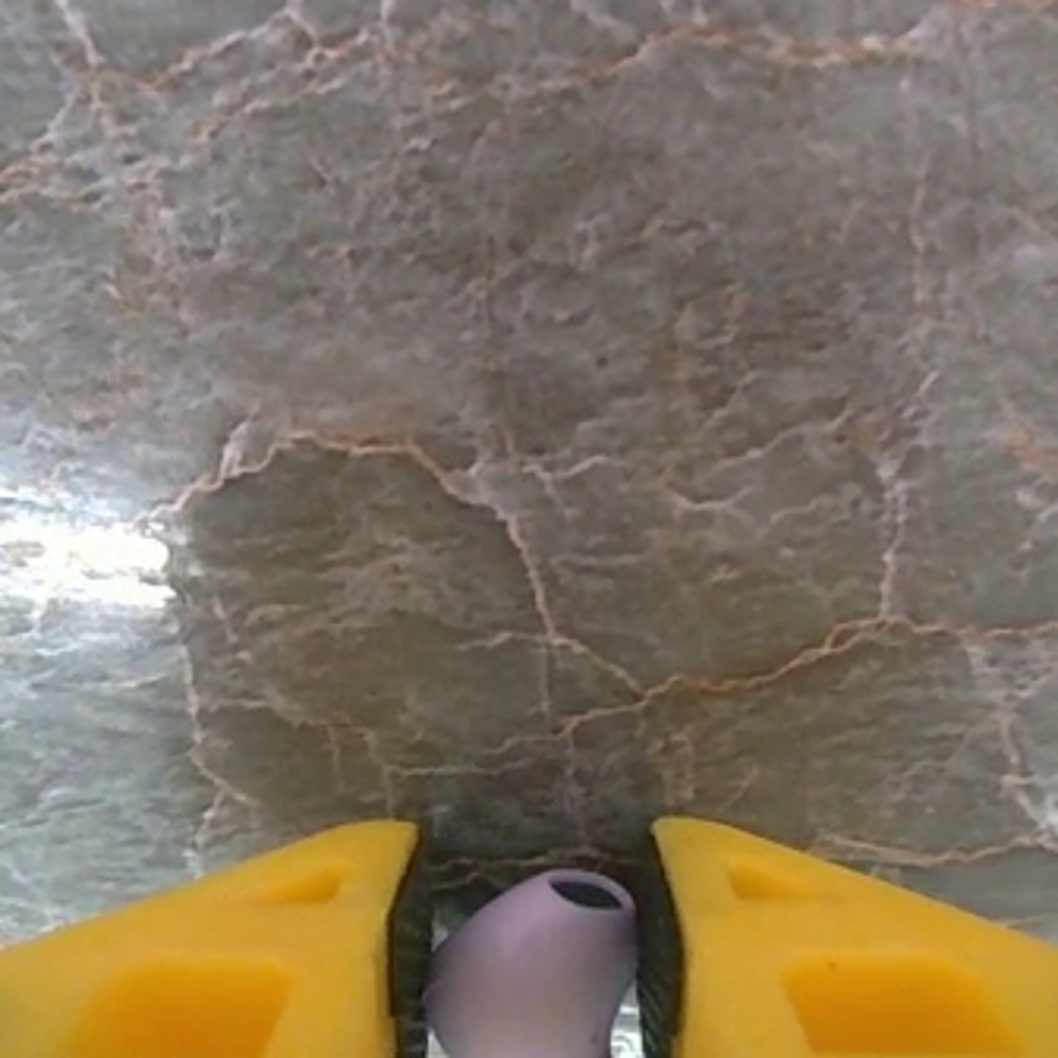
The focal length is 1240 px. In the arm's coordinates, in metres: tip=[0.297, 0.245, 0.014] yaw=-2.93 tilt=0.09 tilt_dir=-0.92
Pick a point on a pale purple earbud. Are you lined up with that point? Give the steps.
Pale purple earbud: at (533, 980)
Spot straight below the gripper: (540, 874)
Error right in the picture ≈ -0.001 m
Error up in the picture ≈ -0.004 m
Picture right, in the arm's axes = (cos(yaw), sin(yaw)) = (cos(-2.93), sin(-2.93)) = (-0.978, -0.210)
Picture up, in the arm's axes = (-sin(yaw), cos(yaw)) = (0.210, -0.978)
Move = error right · picture right + error up · picture up = -0.001 · (-0.978, -0.210) + (-0.004) · (0.210, -0.978) = (0.000, 0.004) m
New position = tip + move = (0.297, 0.245) + (0.000, 0.004) = (0.297, 0.249) m
Distance to move = √(0.000² + 0.004²) = 0.004 m
Lined up (within 0.02 m)? 0.004 < 0.02, so yes
